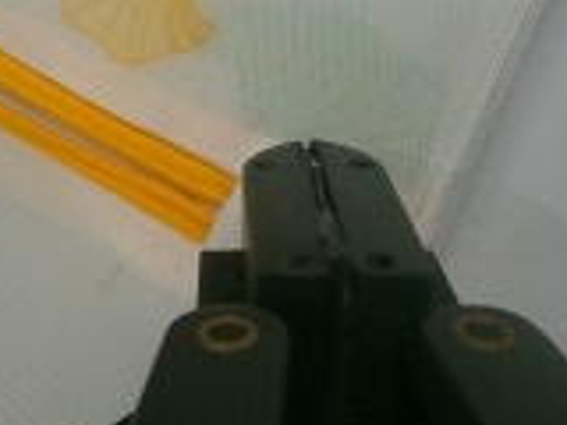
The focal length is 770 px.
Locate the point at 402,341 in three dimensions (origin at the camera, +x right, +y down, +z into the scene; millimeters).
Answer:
(11, 12, 71)

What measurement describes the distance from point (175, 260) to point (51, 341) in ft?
0.061

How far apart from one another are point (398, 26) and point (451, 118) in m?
0.027

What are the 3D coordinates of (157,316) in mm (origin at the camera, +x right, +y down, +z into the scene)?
(-15, 13, 94)

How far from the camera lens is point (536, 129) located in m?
0.100

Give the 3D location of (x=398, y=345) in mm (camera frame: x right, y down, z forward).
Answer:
(10, 12, 71)

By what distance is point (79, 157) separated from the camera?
4.18 inches

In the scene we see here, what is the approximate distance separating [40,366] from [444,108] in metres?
0.059

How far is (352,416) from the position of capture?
0.073 m

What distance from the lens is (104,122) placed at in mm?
107

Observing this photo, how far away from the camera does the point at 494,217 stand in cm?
9.7

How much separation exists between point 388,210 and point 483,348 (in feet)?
0.062

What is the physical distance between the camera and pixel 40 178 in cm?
10.6

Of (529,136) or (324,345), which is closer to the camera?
(324,345)

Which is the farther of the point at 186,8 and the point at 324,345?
the point at 186,8

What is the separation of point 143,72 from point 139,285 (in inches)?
1.27

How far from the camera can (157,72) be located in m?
0.109

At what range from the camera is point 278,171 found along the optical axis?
88 millimetres

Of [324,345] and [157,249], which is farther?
[157,249]

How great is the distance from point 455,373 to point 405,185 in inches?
1.38

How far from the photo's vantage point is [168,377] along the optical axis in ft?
0.200
